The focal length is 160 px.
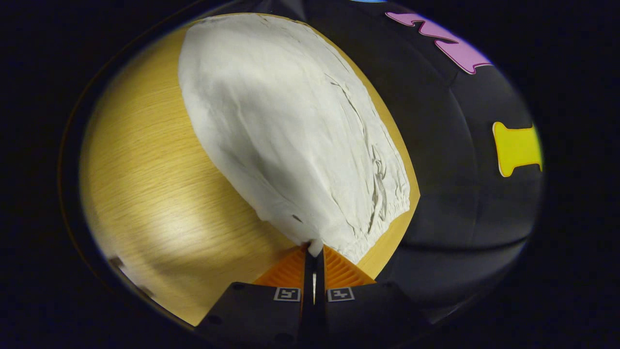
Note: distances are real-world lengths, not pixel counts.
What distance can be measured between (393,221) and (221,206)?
0.925ft

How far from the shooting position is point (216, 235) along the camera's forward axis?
91 millimetres

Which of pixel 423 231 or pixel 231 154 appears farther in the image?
pixel 423 231

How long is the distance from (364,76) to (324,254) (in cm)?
61.9

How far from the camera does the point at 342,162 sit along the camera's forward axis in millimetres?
173

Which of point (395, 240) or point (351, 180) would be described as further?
point (395, 240)

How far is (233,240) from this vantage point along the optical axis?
0.321 feet

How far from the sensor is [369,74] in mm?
419

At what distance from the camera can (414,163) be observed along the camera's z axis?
1.488 ft

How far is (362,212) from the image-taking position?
0.176 meters

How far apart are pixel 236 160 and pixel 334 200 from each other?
10.2 centimetres

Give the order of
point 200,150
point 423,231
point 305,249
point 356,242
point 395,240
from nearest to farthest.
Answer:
point 200,150, point 305,249, point 356,242, point 395,240, point 423,231

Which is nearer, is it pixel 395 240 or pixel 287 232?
pixel 287 232

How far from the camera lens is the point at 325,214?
0.143 meters

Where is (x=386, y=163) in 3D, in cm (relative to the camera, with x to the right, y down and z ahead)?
(13.7, -3.1, 25.6)

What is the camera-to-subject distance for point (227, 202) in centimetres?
10.3

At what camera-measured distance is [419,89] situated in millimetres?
308

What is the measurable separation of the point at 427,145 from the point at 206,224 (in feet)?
1.843

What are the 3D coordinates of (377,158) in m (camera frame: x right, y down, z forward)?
(0.109, -0.038, 0.237)

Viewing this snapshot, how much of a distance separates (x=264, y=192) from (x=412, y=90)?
1.718 feet

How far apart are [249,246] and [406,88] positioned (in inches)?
22.59

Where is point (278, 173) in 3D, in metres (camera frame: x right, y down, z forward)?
(-0.026, -0.004, 0.124)

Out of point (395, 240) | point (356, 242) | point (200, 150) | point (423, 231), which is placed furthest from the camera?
point (423, 231)
